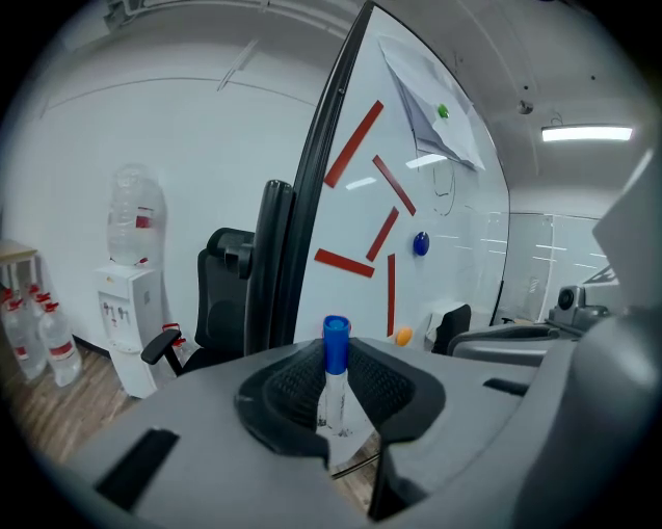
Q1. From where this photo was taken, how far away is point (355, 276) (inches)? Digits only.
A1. 5.7

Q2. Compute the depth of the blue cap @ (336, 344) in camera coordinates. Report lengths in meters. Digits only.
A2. 0.098

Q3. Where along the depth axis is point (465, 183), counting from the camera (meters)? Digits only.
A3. 0.232

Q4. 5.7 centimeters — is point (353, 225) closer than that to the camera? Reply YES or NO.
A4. NO.

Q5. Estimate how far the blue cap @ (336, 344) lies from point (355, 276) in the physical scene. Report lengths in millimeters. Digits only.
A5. 66

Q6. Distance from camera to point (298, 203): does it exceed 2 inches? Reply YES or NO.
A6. YES.

